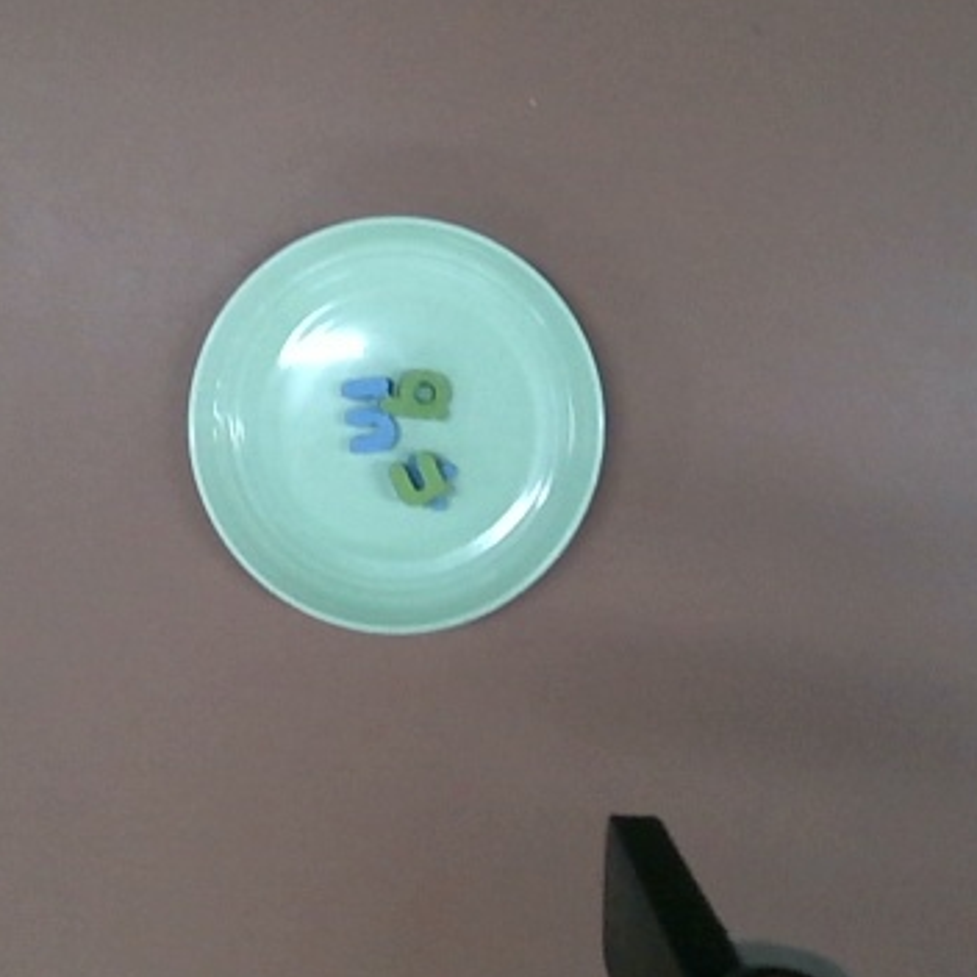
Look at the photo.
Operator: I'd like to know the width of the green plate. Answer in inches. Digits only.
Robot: 8
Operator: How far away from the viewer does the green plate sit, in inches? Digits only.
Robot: 21
